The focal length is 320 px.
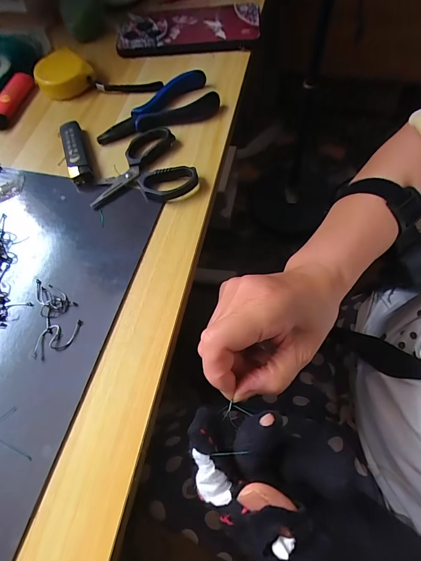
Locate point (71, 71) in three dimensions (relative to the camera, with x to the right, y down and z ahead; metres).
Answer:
(-0.150, -0.226, 0.346)

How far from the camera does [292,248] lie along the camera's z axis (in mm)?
1199

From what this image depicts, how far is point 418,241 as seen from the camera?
322 mm

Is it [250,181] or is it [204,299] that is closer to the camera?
[204,299]

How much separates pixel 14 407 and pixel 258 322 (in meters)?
0.166

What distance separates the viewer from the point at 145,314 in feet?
0.755

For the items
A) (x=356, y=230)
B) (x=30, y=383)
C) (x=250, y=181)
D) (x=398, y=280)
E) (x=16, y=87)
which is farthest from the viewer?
(x=250, y=181)

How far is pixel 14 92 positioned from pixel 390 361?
49.4 cm

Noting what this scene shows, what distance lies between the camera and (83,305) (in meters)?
0.234

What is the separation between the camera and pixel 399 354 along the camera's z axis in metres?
0.336

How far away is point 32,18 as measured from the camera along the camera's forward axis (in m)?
0.403

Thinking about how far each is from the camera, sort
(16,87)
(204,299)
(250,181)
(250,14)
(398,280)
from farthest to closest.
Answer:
(250,181), (204,299), (250,14), (16,87), (398,280)

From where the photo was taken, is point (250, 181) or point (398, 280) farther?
point (250, 181)

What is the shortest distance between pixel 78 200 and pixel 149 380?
170mm

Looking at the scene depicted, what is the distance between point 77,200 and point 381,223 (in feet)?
0.888

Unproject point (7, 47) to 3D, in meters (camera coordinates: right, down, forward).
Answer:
(-0.248, -0.286, 0.392)

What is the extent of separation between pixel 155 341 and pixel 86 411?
60 mm

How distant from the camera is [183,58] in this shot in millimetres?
372

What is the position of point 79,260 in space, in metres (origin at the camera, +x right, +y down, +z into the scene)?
(-0.103, -0.016, 0.251)

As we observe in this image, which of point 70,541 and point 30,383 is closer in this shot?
point 70,541

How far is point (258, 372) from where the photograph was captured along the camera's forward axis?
0.214 metres

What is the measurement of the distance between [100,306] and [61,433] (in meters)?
0.085

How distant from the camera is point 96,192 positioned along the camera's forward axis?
280mm
